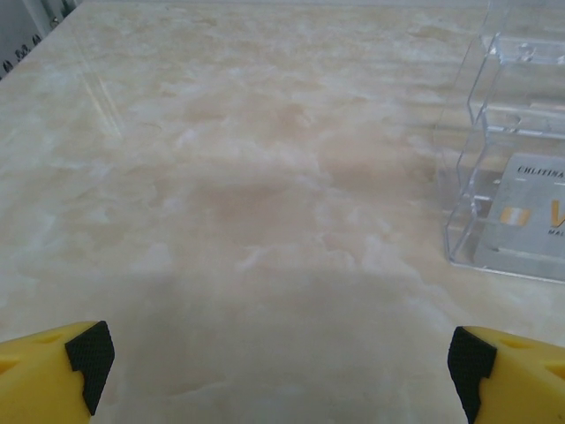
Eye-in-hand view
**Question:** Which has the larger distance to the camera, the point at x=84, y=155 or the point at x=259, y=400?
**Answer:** It's the point at x=84, y=155.

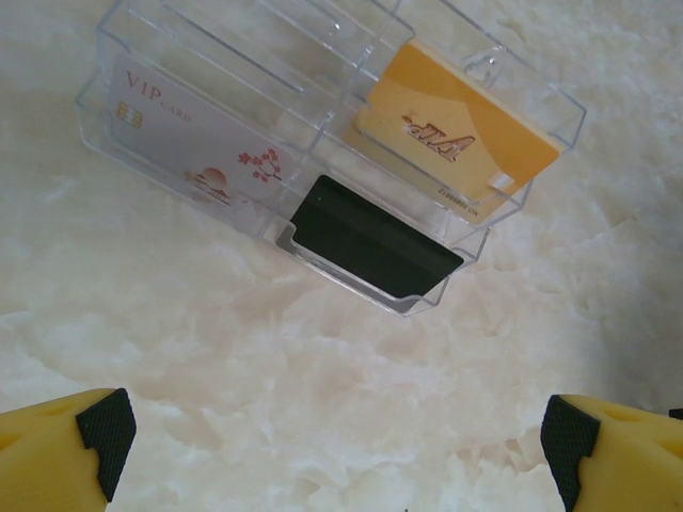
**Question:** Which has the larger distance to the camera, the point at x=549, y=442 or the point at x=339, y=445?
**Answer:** It's the point at x=339, y=445.

